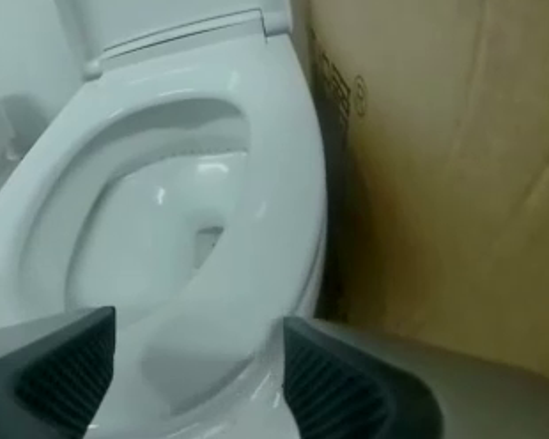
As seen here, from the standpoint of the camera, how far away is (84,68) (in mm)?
348

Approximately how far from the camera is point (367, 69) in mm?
183

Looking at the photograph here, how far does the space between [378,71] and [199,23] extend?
0.340 meters

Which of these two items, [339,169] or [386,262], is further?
[339,169]

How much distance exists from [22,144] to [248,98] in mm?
1260

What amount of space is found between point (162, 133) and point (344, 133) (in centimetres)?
25.7

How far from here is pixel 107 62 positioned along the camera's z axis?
1.146ft

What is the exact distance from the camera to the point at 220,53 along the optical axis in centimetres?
33.5

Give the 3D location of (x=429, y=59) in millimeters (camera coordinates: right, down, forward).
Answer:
(75, -69, 108)

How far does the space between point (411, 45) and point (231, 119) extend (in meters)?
0.258

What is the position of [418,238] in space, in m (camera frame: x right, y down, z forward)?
(0.079, 0.011, 0.146)

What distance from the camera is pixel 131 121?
1.037ft

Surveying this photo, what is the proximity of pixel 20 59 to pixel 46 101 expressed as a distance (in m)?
0.192

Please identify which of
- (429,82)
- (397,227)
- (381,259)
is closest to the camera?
(429,82)

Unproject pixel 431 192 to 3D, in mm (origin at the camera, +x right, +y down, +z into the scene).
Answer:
(77, -12, 129)

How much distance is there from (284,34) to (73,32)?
0.370 meters

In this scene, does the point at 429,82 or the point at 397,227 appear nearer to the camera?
the point at 429,82

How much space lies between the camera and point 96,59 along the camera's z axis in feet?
1.154

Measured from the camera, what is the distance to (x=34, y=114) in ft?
2.378

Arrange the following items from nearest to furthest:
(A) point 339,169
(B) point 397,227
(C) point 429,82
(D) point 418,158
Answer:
(C) point 429,82
(D) point 418,158
(B) point 397,227
(A) point 339,169

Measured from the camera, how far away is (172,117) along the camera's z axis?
33.7 centimetres

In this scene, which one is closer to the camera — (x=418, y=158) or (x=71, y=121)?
(x=418, y=158)

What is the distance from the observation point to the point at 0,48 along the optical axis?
495 millimetres
